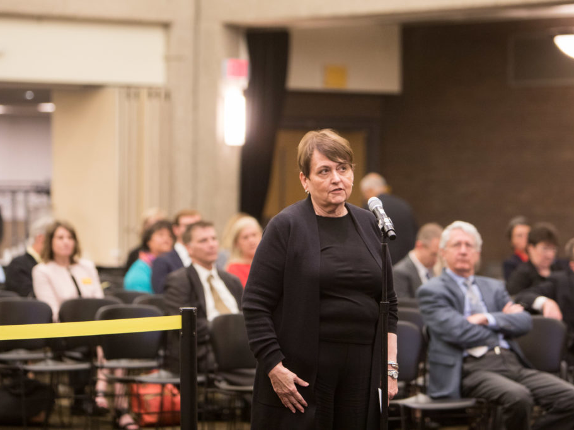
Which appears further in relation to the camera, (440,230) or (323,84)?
(323,84)

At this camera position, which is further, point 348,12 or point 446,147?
point 446,147

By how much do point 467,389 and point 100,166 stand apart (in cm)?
1178

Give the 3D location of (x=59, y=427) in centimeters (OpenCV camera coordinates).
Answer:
(-158, 147, 1184)

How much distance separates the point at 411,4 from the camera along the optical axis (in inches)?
723

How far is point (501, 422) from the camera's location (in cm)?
938

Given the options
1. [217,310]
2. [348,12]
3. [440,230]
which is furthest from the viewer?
[348,12]

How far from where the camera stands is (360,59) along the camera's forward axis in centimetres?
2442

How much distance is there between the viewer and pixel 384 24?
900 inches

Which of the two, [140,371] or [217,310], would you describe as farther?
[140,371]

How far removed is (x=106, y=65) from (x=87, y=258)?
2.37m

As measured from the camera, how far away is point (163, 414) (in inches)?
446

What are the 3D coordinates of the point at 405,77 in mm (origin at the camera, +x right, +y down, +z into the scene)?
(1773, -2065, 25524)

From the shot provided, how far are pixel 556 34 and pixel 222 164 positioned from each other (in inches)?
204

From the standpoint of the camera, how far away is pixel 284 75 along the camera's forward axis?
2245 centimetres

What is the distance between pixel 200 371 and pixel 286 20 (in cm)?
1004

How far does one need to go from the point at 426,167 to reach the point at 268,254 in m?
19.7

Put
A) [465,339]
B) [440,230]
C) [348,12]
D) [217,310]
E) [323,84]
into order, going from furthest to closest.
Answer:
1. [323,84]
2. [348,12]
3. [440,230]
4. [217,310]
5. [465,339]

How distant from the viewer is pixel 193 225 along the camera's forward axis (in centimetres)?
1167

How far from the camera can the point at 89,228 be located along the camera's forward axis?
20.8m

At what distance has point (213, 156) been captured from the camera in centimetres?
2085

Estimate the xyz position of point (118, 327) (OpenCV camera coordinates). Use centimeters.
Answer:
(-77, 51, 775)

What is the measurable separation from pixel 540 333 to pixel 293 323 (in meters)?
4.65
